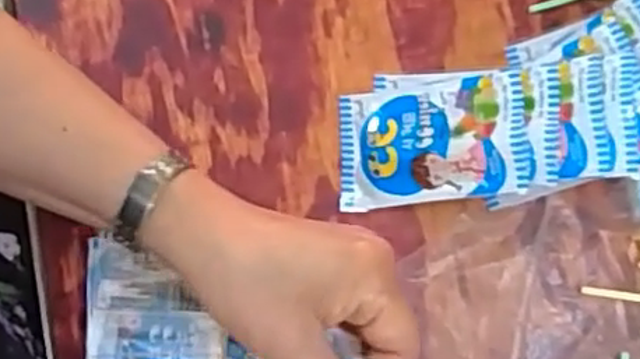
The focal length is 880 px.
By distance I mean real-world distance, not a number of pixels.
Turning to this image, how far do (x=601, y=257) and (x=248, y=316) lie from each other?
0.22 metres

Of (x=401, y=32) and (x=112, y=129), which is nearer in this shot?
(x=112, y=129)

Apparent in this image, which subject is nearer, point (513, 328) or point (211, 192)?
point (211, 192)

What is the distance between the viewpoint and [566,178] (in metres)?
0.46

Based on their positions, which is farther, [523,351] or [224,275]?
[523,351]

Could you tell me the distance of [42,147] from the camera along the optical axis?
0.36m

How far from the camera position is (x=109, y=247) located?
0.47 m

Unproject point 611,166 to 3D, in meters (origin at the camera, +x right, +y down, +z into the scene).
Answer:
(0.149, -0.006, 0.450)

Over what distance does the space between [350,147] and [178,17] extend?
0.13 m

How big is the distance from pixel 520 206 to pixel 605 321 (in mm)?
78

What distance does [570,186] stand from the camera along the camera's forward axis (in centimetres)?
48.1

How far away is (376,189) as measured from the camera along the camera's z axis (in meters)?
0.48

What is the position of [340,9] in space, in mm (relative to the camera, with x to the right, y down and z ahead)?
(12, -100, 512)

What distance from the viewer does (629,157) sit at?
1.482 feet

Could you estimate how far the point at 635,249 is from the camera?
1.615 ft

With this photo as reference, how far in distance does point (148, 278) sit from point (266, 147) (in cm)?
10.0

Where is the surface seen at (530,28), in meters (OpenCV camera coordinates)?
(0.123, -0.088, 0.513)

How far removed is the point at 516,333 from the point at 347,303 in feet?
0.52

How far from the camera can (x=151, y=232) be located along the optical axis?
36.4 centimetres

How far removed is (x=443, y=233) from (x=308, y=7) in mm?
153

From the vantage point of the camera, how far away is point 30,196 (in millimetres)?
377
